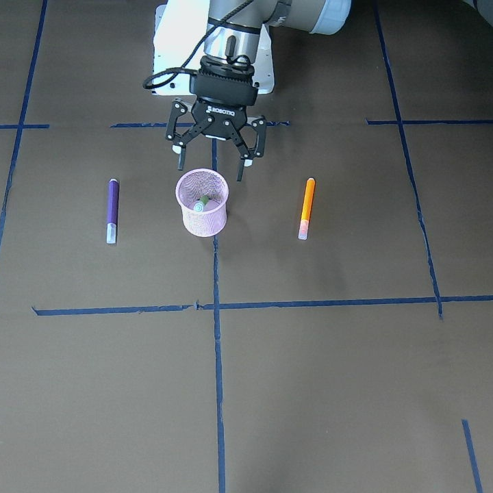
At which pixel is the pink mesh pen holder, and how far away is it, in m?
(203, 193), 0.906 m
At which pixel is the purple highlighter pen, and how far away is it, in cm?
(113, 202), 90.2 cm
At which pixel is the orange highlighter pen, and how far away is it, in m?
(309, 194), 0.927 m
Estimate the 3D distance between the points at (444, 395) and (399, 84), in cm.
67.4
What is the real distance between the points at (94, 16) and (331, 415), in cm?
101.5
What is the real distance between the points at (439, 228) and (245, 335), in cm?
43.6
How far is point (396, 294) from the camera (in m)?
0.85
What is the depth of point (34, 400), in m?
0.76
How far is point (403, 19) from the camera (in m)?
1.15
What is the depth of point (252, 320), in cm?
82.5
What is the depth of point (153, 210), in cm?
91.0
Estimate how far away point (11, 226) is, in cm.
88.1
